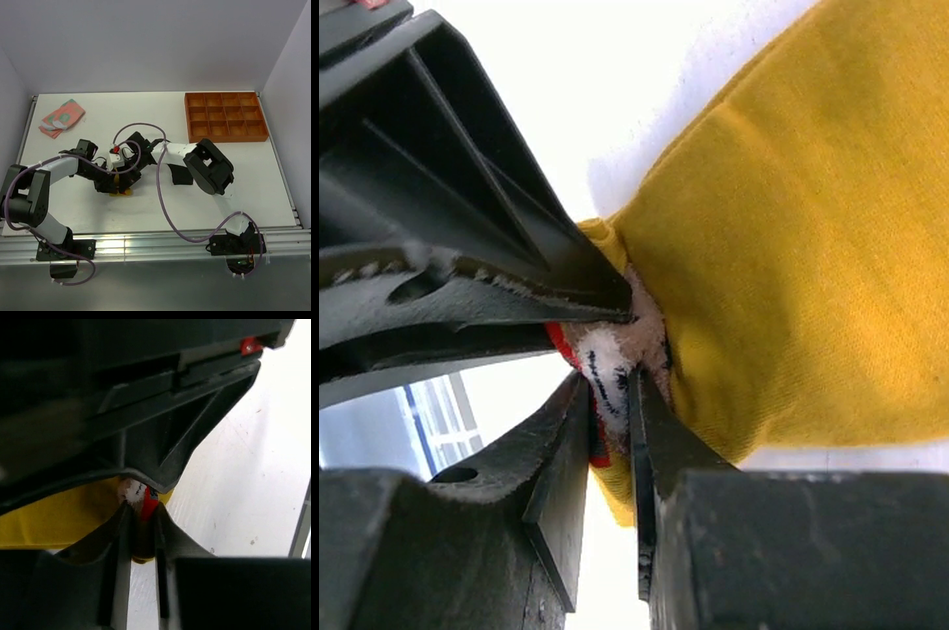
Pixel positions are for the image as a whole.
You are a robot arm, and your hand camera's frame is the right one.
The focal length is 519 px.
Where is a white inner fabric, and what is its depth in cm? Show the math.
Position in the image: (618, 357)
Edge pixels: (585, 375), (666, 341)
Size in the image = √((666 - 585)² + (375 - 341)²) = 88 px
Physical size ≈ 2.4 cm
Depth = focal length × physical size / size in the image = 519 × 2.4 / 88 = 14.2 cm
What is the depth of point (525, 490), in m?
0.07
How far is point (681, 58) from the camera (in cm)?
12.5
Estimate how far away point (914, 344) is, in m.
0.10
